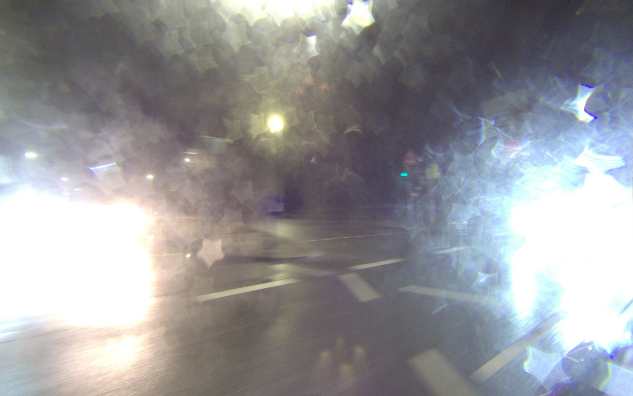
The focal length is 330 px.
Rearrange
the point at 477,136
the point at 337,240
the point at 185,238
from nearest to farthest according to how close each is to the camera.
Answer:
the point at 337,240 → the point at 185,238 → the point at 477,136

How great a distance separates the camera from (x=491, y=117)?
1587 centimetres

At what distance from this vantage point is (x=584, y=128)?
39415 mm

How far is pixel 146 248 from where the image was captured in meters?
9.39

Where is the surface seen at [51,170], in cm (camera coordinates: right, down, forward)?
(-6346, -554, 7969)

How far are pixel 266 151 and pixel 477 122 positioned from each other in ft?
77.3

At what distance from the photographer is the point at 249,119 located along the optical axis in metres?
8.34

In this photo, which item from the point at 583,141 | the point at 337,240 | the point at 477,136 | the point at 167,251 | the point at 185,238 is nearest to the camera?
the point at 167,251

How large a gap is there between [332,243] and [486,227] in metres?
8.33

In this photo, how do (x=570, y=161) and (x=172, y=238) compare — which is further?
(x=570, y=161)

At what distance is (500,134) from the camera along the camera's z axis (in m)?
15.1

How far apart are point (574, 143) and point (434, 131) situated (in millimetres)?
17892

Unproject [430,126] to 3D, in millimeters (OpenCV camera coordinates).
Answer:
(13712, -7618, 38082)

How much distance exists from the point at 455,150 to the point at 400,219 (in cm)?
1718

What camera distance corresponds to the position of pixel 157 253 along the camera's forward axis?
8.38 meters

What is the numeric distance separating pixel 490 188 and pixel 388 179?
11116mm

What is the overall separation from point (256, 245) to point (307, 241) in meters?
2.13

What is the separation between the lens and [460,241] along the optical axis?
999 centimetres

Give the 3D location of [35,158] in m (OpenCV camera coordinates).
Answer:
(-58.88, -7.22, 69.65)

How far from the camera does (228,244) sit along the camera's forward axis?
9956 millimetres

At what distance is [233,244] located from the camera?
8807 mm

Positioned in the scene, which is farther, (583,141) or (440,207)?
(583,141)

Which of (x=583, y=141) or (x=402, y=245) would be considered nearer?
(x=402, y=245)
